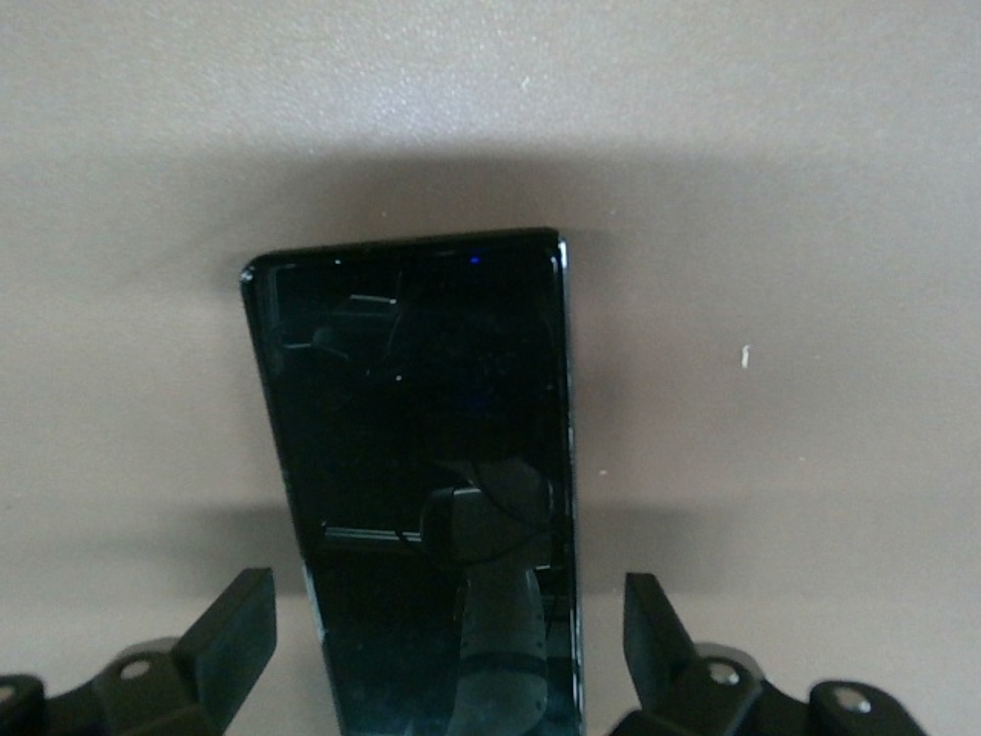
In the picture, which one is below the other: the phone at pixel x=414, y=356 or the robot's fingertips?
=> the robot's fingertips
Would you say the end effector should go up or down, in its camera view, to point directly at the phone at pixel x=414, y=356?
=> up
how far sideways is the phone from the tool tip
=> left: 6 mm
